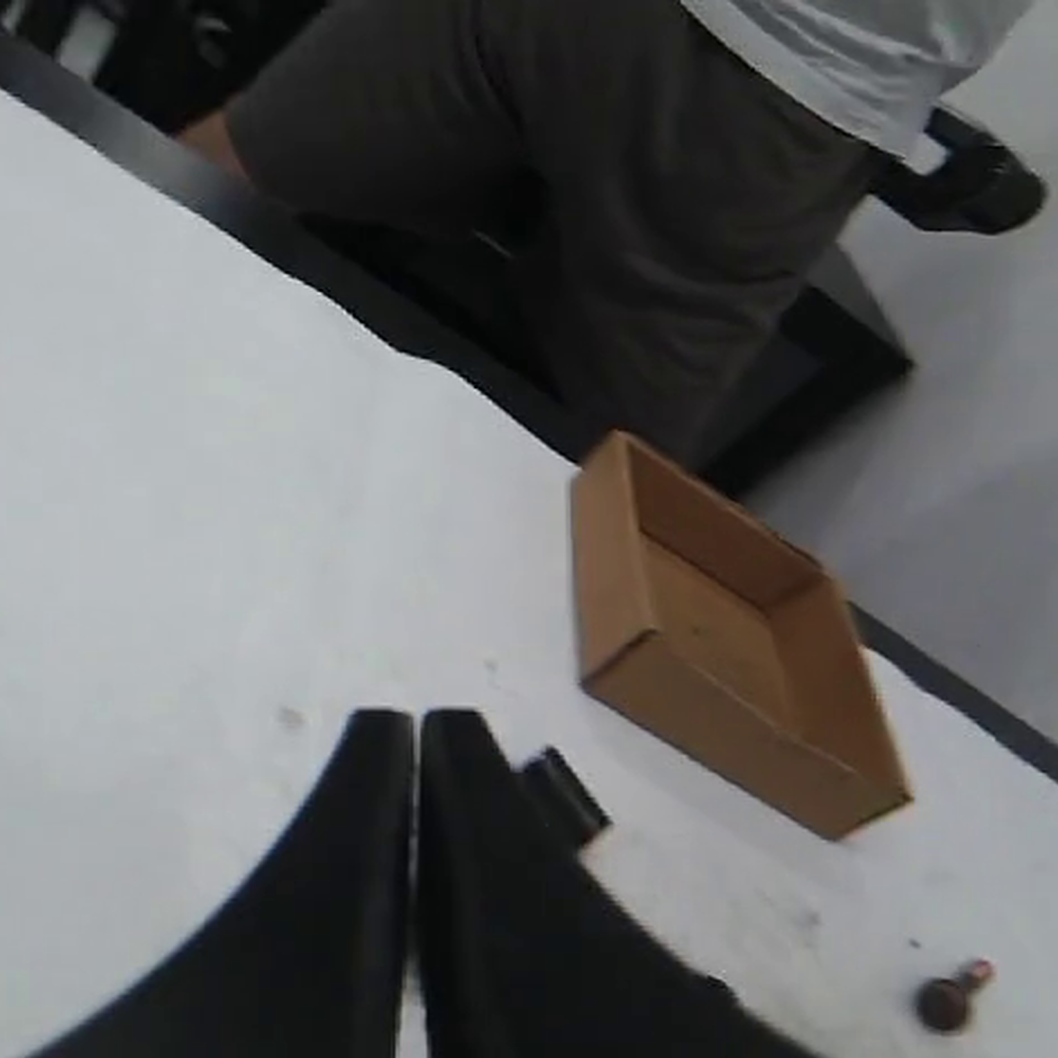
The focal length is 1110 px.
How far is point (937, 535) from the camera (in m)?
1.253
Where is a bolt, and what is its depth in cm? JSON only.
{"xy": [944, 1000], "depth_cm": 43.2}
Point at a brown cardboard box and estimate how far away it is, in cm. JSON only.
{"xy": [719, 634], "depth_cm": 55.3}
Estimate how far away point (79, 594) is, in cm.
31.5
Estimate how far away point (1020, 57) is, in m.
1.494
